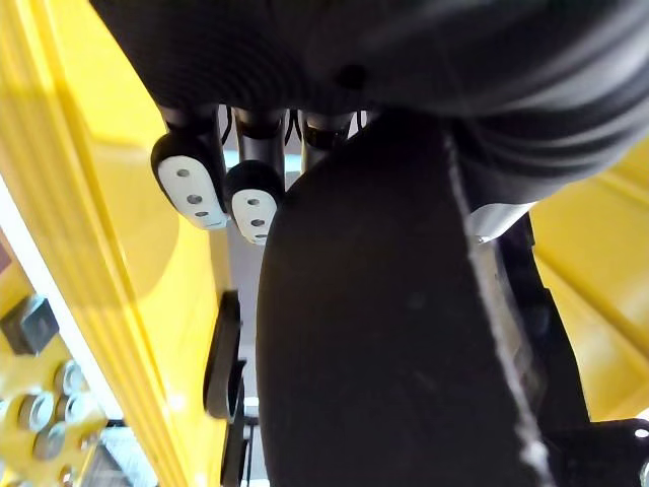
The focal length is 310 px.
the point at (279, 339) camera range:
7.0 cm
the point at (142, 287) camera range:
27.3 cm
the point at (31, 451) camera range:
65.4 cm
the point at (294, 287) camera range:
7.1 cm
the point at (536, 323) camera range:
18.7 cm
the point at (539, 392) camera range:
15.4 cm
